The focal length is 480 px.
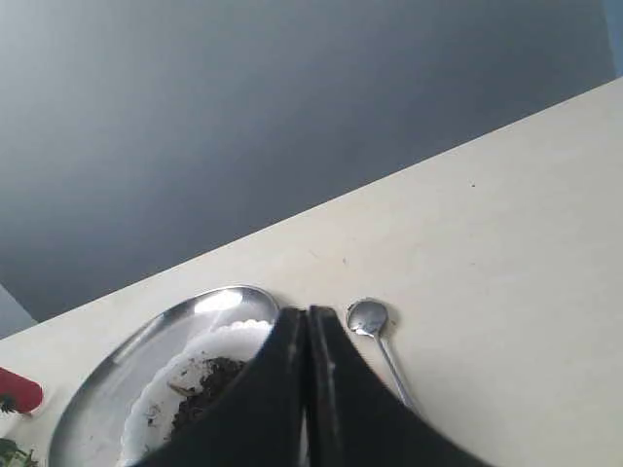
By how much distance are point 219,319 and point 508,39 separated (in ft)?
2.337

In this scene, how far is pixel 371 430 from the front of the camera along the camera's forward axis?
6.8 centimetres

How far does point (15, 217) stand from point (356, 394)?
1.191m

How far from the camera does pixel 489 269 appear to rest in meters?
0.428

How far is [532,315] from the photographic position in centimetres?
36.4

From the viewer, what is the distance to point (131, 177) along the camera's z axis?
100.9 centimetres

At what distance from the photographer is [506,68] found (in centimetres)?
90.1

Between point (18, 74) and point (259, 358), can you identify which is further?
point (18, 74)

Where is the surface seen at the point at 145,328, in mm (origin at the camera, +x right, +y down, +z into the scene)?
(-204, 141, 598)

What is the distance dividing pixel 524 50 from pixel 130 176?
0.806 meters

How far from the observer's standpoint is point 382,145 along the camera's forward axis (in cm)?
97.6

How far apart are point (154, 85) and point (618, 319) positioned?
2.731ft

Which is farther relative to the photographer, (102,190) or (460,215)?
(102,190)

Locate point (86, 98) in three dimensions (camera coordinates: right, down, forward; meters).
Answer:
(-0.429, -0.221, 0.926)

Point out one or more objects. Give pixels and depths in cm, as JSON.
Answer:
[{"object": "pot", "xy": [195, 383], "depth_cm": 37.5}, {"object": "spoon", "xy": [375, 331], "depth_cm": 42.2}]

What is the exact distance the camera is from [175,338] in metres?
0.567

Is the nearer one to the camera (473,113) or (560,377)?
(560,377)

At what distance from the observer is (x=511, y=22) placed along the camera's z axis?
2.820 feet
